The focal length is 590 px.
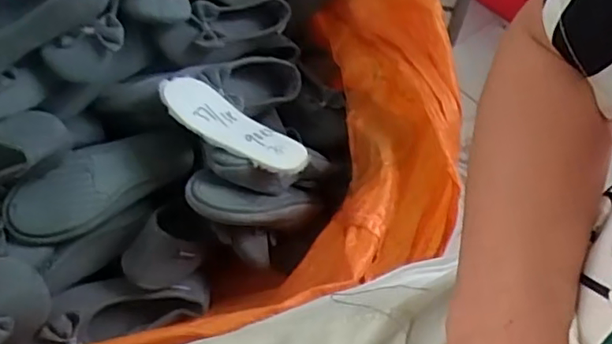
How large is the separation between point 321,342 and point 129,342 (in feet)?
0.94

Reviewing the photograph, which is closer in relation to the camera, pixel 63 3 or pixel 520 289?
pixel 520 289

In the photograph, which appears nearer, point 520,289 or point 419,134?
point 520,289

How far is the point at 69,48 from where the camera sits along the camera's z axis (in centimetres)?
70.7

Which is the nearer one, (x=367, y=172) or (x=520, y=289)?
(x=520, y=289)

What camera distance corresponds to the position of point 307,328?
0.37 metres

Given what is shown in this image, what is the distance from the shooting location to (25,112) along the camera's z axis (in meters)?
0.69

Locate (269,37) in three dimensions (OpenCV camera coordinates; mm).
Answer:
(-59, -216, 948)

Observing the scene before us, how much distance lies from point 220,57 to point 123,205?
10.43 inches

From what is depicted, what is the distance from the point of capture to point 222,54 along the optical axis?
2.860ft

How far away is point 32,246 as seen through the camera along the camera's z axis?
27.35 inches

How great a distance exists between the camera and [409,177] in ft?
2.66

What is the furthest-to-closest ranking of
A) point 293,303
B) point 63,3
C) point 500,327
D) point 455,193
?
point 455,193 > point 63,3 > point 293,303 > point 500,327

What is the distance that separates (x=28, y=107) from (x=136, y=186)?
0.515 ft

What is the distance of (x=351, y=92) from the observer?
932 millimetres

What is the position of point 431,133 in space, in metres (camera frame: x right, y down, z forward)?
(0.180, -0.055, 0.851)

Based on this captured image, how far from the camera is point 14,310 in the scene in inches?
25.27

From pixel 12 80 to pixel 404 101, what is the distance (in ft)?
1.82

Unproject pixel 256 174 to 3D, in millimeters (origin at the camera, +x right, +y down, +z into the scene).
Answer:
(-60, 3, 719)

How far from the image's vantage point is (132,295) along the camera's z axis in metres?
0.74

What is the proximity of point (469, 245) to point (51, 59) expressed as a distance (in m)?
0.58

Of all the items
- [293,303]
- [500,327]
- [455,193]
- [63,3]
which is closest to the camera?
[500,327]

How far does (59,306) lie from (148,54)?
13.58 inches
